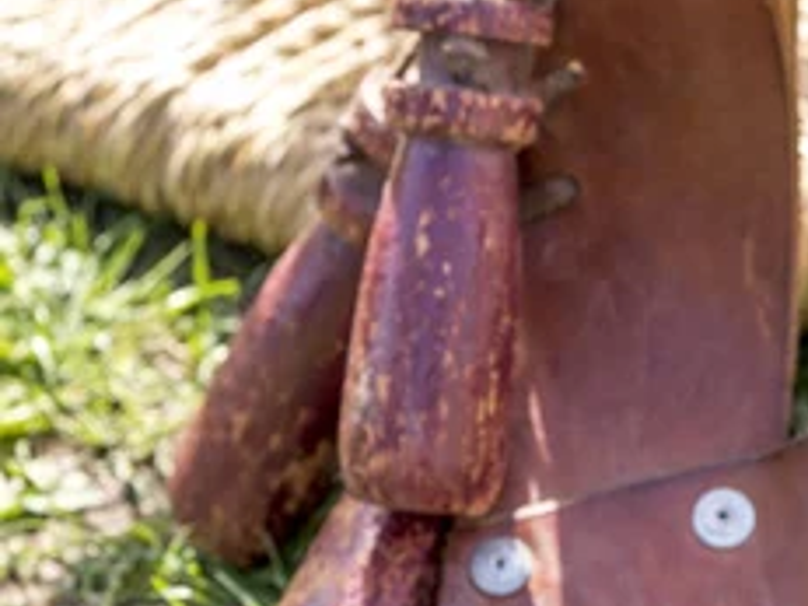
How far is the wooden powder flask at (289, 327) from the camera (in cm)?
102.0
